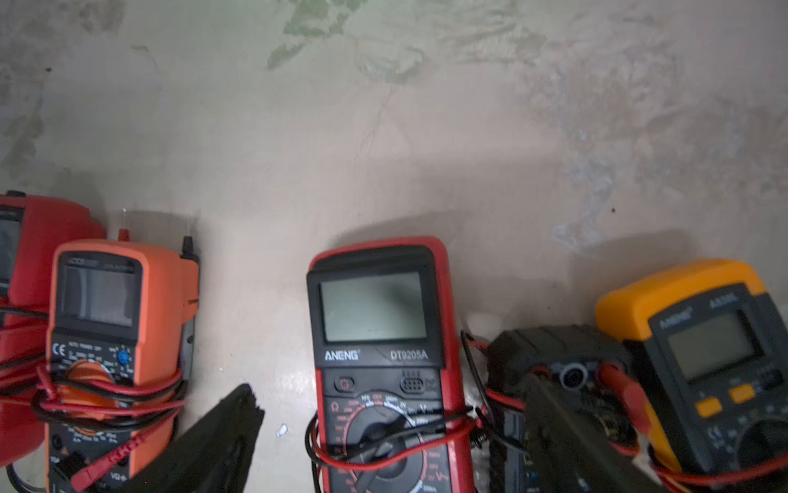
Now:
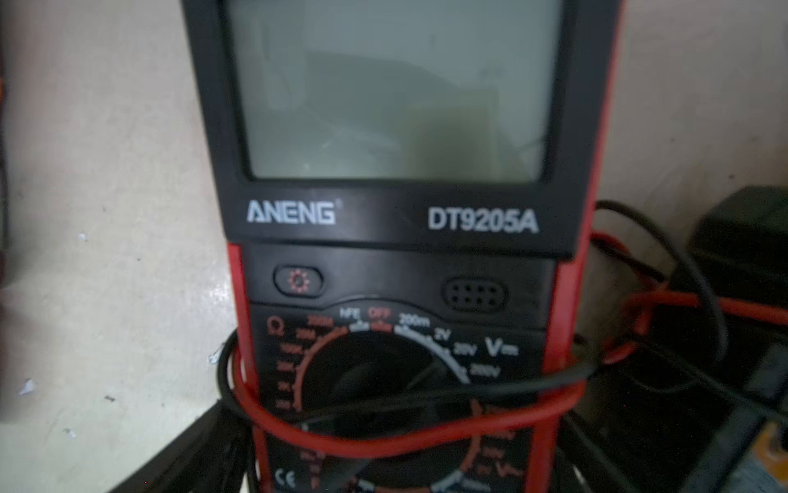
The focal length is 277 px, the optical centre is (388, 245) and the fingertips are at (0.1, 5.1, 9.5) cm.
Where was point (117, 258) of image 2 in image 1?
[235, 379]
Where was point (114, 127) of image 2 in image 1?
[238, 317]
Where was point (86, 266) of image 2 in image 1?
[221, 384]
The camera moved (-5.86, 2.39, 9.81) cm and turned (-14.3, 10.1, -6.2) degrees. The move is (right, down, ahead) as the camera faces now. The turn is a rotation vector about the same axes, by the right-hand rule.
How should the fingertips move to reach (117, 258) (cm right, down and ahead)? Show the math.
Same point in image 1: (235, 379)
Lens distortion: small
With the camera's turn undone = (235, 379) rotated by (14.3, -10.1, 6.2) degrees = (169, 292)
Disparity in x = 169 - 117 = 52 px
Pixels from centre = 169 - 388 = -219 px
Depth = (focal length * move right - pixels from centre * move ahead) / disparity = (277 * (-5.86) - (-219) * 9.81) / 52 = (-1623.22 - (-2148.39)) / 52 = 525.17 / 52 = 10.1 cm
Right of the camera = (x - centre x) * depth / focal length = (117 - 388) * 10.1 / 277 = -9.9 cm
Down from the camera = (y - centre y) * depth / focal length = (258 - 245) * 10.1 / 277 = 0.5 cm
Offset = (right, down, depth) - fingertips = (-9.9, 0.5, 10.1) - (0.1, 5.1, 9.5) = (-10.0, -4.6, 0.6) cm
Is that point where the fingertips would close? no
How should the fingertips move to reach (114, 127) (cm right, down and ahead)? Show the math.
Same point in image 1: (238, 317)
Lens distortion: small, but non-square pixels can throw off triangulation
Estimated depth ≈ 9.5 cm
Right of the camera ≈ -9.5 cm
Down from the camera ≈ -3.8 cm
Offset = (right, down, depth) - fingertips = (-9.5, -3.8, 9.5) - (0.1, 5.1, 9.5) = (-9.6, -8.9, 0.0) cm
Is that point where the fingertips would close? no
